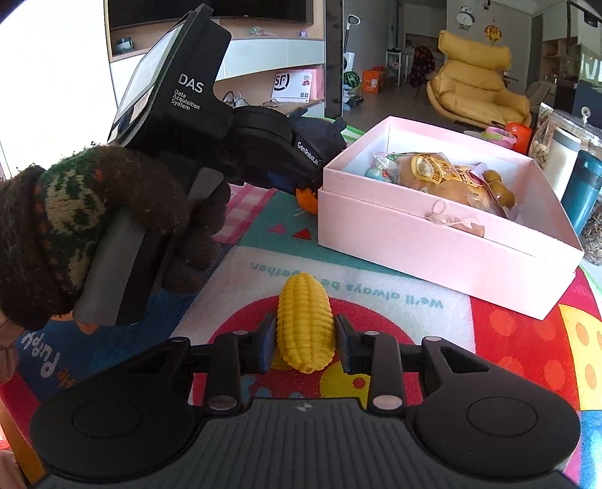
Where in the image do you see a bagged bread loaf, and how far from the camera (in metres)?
(440, 176), 0.205 metres

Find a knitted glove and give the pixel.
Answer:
(94, 225)

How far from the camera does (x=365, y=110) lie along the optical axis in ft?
8.721

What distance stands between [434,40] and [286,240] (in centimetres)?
617.4

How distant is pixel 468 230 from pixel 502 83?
2478 mm

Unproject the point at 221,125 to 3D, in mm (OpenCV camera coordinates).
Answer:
(-46, -71, 140)

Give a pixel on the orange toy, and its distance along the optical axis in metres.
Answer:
(307, 201), 0.242 metres

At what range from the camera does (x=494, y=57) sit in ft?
4.706

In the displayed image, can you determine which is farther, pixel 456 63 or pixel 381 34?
pixel 381 34

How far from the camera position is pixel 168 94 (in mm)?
108

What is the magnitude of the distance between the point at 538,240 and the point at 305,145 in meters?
0.164

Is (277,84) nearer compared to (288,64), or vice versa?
(288,64)

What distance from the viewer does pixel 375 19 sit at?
323.0 centimetres

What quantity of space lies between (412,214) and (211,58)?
0.156 m

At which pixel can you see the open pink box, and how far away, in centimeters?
[432,240], 17.3 centimeters

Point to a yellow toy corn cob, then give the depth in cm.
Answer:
(304, 323), 12.2 cm

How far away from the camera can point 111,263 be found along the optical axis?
0.121 m

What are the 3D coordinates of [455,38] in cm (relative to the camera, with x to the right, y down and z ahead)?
(123.4, -175.7, 152.3)

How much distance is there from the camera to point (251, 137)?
5.80 inches

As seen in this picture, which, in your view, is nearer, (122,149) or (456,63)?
(122,149)

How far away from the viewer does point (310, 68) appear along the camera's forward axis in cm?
177.2

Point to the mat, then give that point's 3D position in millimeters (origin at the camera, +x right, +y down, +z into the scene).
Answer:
[414, 320], at (72, 44, 172)

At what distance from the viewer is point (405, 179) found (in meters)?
0.224
